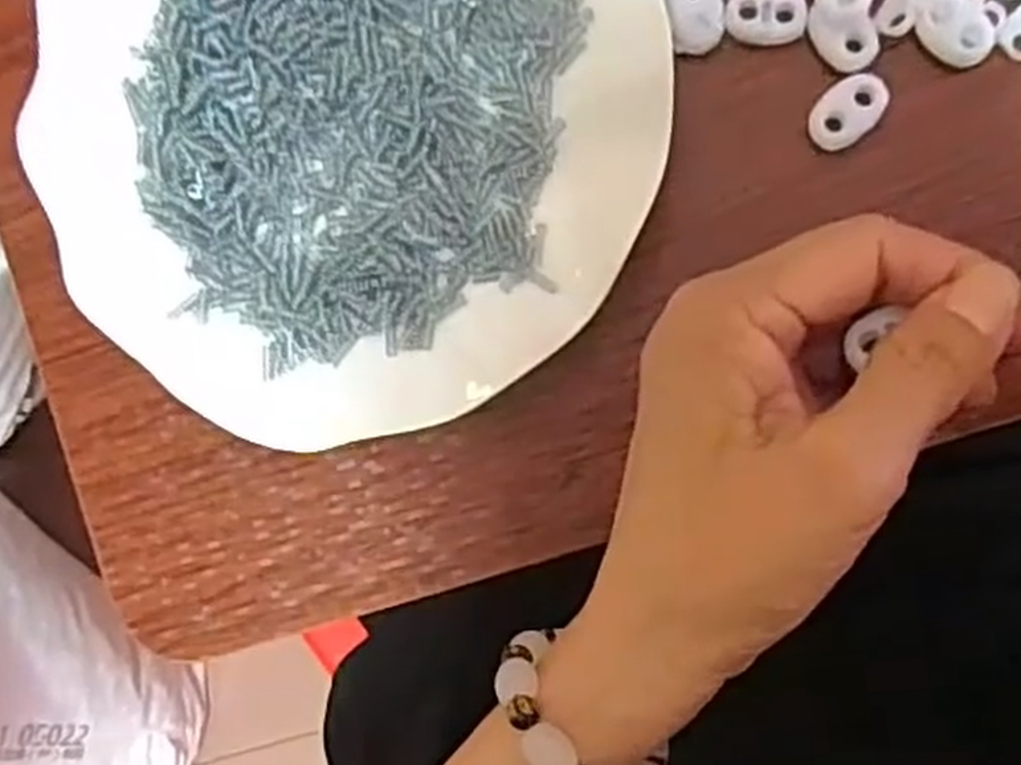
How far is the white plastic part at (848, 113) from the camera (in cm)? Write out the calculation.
Opposite edges: (811, 141), (883, 82)
True size ≈ 2.6 cm
Size in the image = √((883 − 811)² + (141 − 82)²) = 93 px
Focal length ≈ 1050 px
Distance from the camera = focal length × true size ÷ size in the image = 1050 × 2.6 ÷ 93 = 29.4 cm
